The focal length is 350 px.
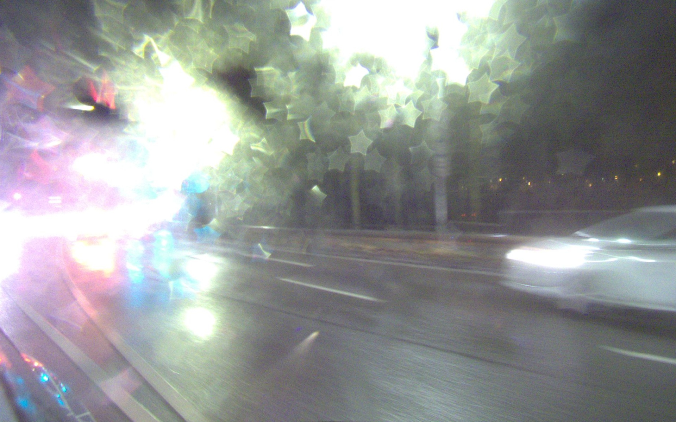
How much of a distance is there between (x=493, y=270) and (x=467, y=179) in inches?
346

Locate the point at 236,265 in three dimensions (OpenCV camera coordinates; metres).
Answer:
(-2.69, 1.52, 9.83)

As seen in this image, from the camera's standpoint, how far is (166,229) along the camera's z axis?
31322 millimetres

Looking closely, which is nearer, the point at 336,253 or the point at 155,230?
the point at 336,253

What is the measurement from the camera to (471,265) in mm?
8433

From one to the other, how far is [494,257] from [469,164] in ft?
31.2

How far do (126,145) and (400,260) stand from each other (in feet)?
120

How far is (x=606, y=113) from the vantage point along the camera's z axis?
10270 millimetres

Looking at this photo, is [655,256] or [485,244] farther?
[485,244]

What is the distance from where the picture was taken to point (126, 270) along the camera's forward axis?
9.28 meters

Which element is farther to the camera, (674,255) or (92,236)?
(92,236)

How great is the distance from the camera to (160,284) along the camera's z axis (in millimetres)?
38417

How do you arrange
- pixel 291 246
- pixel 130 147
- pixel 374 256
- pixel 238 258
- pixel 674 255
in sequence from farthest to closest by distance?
pixel 130 147 → pixel 291 246 → pixel 238 258 → pixel 374 256 → pixel 674 255

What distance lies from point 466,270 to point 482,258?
2.06ft

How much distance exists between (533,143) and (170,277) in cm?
3676

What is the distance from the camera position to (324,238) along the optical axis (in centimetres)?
1307

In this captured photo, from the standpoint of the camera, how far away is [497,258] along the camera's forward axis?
8.47 metres

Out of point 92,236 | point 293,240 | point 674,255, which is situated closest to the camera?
point 674,255

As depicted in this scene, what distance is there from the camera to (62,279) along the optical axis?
821 cm

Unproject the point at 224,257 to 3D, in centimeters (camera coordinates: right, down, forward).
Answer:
(-365, 156, 1182)

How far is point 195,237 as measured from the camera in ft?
72.1

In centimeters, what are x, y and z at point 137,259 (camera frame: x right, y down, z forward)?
(-644, 160, 1159)

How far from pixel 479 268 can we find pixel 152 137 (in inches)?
1208
